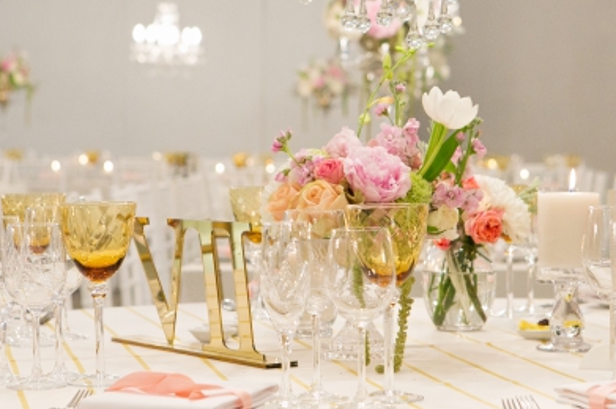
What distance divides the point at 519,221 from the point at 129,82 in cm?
987

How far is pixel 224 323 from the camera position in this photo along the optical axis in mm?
2110

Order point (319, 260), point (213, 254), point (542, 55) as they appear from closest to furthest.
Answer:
point (319, 260), point (213, 254), point (542, 55)

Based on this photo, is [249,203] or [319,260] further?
[249,203]

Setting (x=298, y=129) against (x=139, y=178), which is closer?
(x=139, y=178)

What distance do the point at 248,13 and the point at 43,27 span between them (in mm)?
2100

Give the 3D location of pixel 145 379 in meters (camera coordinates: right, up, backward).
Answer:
(-0.20, -0.22, -1.36)

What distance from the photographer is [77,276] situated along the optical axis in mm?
1692

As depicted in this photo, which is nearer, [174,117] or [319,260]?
[319,260]

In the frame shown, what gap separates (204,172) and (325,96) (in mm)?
3583

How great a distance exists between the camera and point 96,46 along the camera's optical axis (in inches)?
449

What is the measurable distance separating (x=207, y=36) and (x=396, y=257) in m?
10.2

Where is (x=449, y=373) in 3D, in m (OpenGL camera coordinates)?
(0.21, -0.25, -1.63)

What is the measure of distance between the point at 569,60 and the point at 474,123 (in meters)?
9.04

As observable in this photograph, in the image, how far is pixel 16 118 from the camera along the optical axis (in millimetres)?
11462

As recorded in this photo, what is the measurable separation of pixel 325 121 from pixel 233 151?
1101mm

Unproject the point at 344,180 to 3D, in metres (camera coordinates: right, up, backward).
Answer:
(0.05, 0.04, -1.66)

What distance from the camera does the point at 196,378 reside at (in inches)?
63.0

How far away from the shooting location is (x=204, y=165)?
8799mm

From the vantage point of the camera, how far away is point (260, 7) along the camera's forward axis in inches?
444

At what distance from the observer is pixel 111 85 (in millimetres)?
11456

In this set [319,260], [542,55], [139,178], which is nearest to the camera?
[319,260]

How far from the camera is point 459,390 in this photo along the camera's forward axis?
150cm
